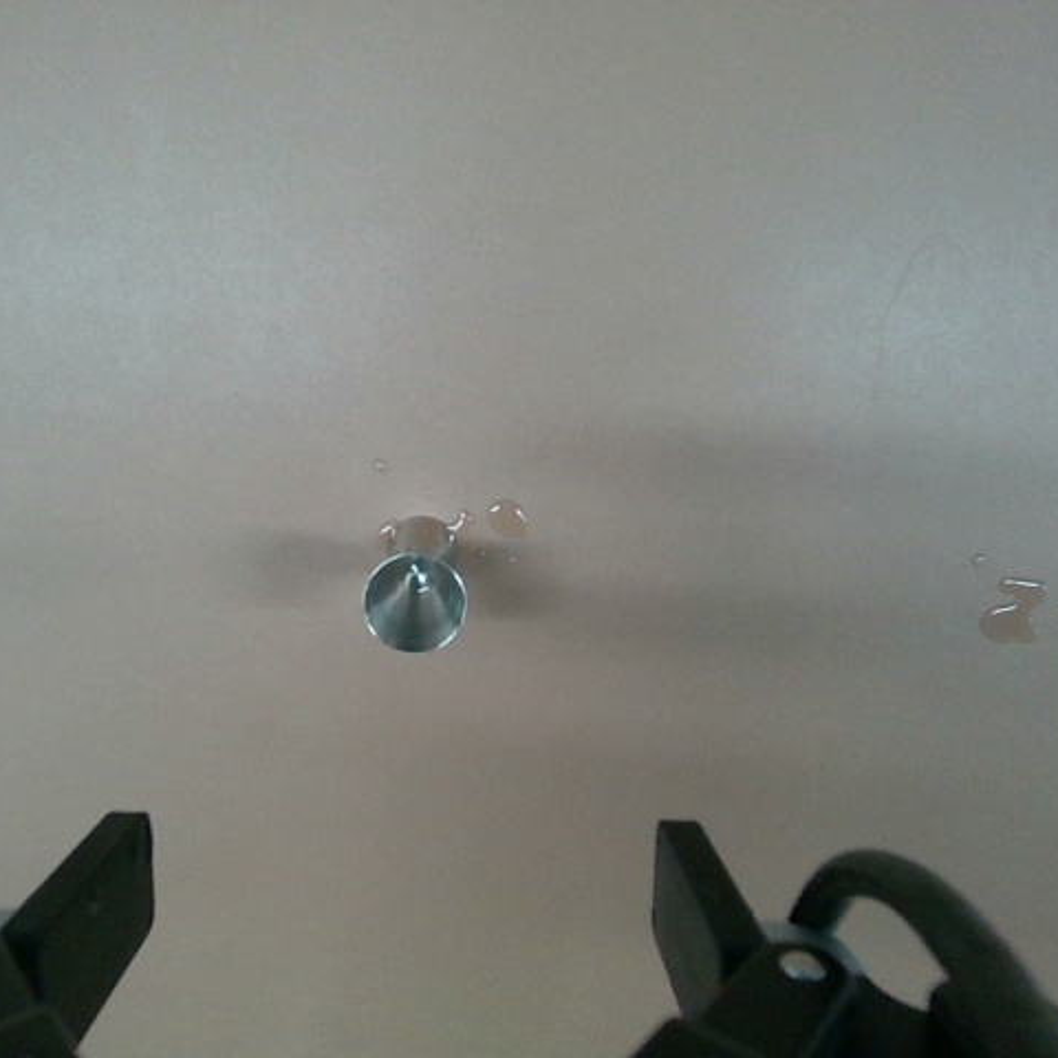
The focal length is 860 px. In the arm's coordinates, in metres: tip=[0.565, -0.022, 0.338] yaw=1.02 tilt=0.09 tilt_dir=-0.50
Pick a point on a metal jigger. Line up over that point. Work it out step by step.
Metal jigger: at (417, 600)
Going straight down, the gripper lands at: (432, 579)
Offset right in the picture ≈ -0.008 m
Offset up in the picture ≈ -0.010 m
Picture right, in the arm's axes = (cos(yaw), sin(yaw)) = (cos(1.02), sin(1.02)) = (0.523, 0.852)
Picture up, in the arm's axes = (-sin(yaw), cos(yaw)) = (-0.852, 0.523)
Move = offset right * picture right + offset up * picture up = -0.008 * (0.523, 0.852) + (-0.010) * (-0.852, 0.523) = (0.004, -0.012) m
Target = tip + move = (0.565, -0.022) + (0.004, -0.012) = (0.569, -0.034) m
Length of the move = sqrt(0.004^2 + (-0.012)^2) = 0.013 m
Lined up already (within 0.02 m)? 0.013 < 0.02, so yes
